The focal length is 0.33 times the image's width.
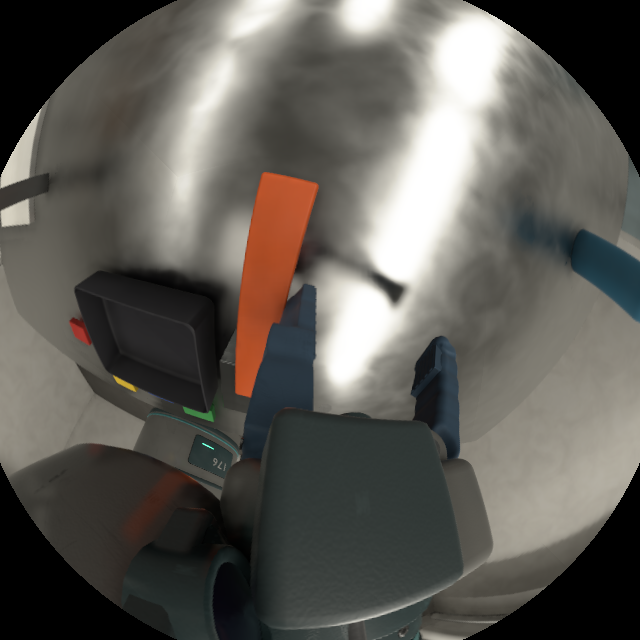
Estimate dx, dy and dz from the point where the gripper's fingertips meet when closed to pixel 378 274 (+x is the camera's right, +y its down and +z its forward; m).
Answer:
(0.054, -0.028, 0.016)

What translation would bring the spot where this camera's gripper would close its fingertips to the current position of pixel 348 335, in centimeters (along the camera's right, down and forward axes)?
(3.4, 2.5, 5.1)

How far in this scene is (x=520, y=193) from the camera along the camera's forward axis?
0.110 metres

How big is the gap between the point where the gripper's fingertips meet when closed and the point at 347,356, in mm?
89

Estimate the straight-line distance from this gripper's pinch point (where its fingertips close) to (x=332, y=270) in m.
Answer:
0.037

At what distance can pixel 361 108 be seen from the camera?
0.092 m

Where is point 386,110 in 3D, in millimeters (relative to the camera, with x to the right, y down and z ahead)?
(47, -148, 91)

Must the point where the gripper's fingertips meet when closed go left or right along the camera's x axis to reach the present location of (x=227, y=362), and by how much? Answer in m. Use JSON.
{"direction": "left", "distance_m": 0.070}

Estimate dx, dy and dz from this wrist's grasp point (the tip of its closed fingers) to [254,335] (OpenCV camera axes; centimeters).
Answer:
(-3.9, 2.0, -1.0)

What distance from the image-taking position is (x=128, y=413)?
91.99 inches

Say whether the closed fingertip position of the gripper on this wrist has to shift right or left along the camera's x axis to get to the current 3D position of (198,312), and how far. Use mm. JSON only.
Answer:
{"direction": "left", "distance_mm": 93}

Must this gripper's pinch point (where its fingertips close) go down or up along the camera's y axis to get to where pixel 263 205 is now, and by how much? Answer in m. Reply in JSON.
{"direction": "up", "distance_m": 0.048}

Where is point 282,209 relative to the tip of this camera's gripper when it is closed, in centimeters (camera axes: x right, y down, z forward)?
(-1.3, -4.6, -5.5)

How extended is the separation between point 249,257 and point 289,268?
0.93 inches

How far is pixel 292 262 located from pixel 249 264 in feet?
0.081

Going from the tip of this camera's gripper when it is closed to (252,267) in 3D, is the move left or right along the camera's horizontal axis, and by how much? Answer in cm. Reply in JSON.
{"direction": "left", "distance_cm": 3.2}

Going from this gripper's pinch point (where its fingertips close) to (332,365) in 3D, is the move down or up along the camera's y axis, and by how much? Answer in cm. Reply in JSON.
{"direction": "down", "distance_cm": 5.9}

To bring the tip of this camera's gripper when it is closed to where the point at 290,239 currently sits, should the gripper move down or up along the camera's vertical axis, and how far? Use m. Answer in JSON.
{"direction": "up", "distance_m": 0.032}

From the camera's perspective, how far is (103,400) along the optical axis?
2202mm

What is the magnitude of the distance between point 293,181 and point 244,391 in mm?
169
